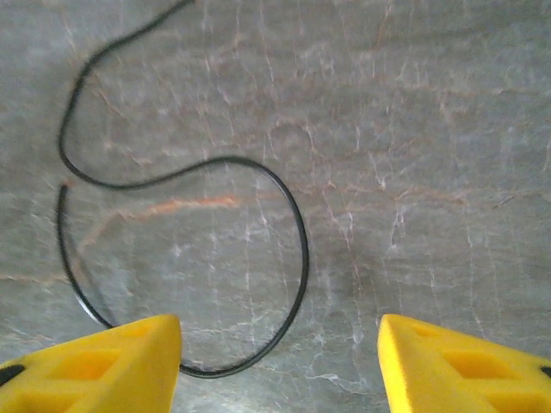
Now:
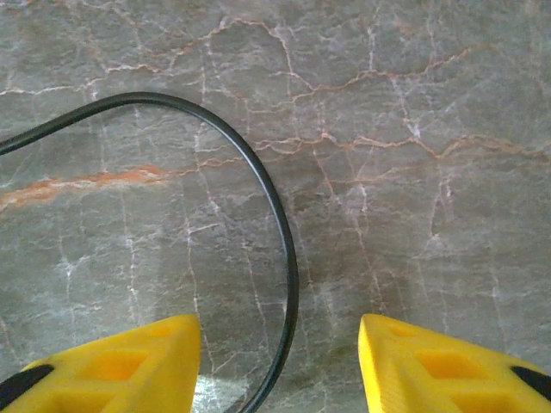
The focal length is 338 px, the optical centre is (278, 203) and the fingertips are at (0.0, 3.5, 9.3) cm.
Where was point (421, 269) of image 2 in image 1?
[385, 265]
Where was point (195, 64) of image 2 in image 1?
[261, 143]
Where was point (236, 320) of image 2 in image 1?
[270, 289]
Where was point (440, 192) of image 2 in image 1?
[397, 219]
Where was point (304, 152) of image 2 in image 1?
[317, 193]
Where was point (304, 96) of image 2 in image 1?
[319, 162]
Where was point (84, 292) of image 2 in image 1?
[184, 266]
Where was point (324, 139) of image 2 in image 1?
[329, 186]
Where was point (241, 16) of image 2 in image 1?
[287, 120]
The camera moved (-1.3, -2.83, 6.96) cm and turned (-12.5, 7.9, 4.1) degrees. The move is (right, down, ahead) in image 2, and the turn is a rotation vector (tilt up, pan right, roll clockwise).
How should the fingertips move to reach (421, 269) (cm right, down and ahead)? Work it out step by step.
Match in image 1: (385, 265)
Lens distortion: small
Corrected for the turn = (385, 265) rotated by (12.5, -7.9, -4.1) degrees = (336, 184)
Parallax in x = 336 - 421 = -85 px
Pixels from centre = 336 - 278 = 58 px
Depth = (focal length · move right - pixels from centre · move ahead) / parallax = (338 · (-1.3) - 58 · 6.96) / (-85) = (-439.4 - 403.68) / (-85) = -843.08 / (-85) = 9.9 cm
Right of the camera = (x - centre x) · depth / focal length = (421 - 278) · 9.9 / 338 = 4.2 cm
Down from the camera = (y - centre y) · depth / focal length = (269 - 203) · 9.9 / 338 = 1.9 cm
Offset = (right, down, depth) - fingertips = (4.2, 1.9, 9.9) - (0.0, 3.5, 9.3) = (4.2, -1.6, 0.6) cm
If I closed now, would that point be between the fingertips? maybe
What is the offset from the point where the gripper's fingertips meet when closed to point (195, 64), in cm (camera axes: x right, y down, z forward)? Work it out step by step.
Match in image 1: (261, 143)
Lens distortion: small
Corrected for the turn = (261, 143) rotated by (12.5, -7.9, -4.1) degrees = (203, 64)
Parallax in x = 203 - 195 = 8 px, too small to triangulate
Depth ≈ 9.8 cm
Right of the camera = (x - centre x) · depth / focal length = (195 - 278) · 9.8 / 338 = -2.4 cm
Down from the camera = (y - centre y) · depth / focal length = (64 - 203) · 9.8 / 338 = -4.0 cm
Offset = (right, down, depth) - fingertips = (-2.4, -4.0, 9.8) - (0.0, 3.5, 9.3) = (-2.4, -7.5, 0.5) cm
If I closed now, would that point be between the fingertips? no
